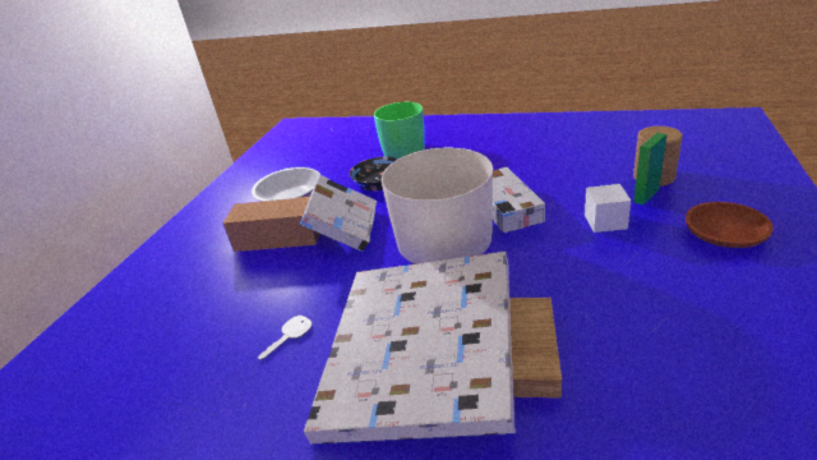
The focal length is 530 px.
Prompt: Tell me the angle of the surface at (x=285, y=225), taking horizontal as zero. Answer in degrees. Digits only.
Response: 90

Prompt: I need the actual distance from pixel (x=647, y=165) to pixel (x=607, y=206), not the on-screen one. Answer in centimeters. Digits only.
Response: 6.7

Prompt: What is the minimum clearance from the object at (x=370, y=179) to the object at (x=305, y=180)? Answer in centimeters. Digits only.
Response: 3.6

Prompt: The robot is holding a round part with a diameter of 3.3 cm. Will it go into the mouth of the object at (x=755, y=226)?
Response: Yes

